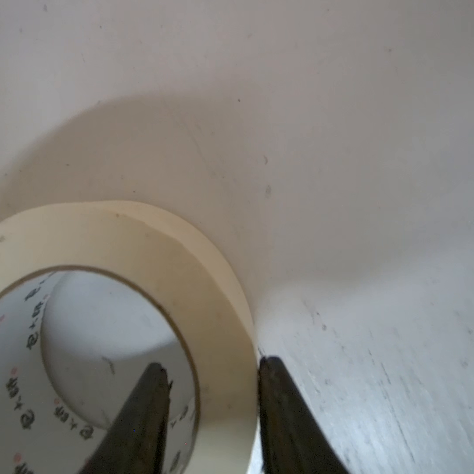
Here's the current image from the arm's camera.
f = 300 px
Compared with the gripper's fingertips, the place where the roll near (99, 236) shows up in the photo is higher.
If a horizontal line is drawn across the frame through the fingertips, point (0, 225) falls above it.
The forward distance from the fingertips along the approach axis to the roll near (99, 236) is 1.2 cm.
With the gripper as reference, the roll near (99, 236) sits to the left.
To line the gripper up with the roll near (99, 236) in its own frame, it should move 3.2 cm to the left and 4.3 cm up.
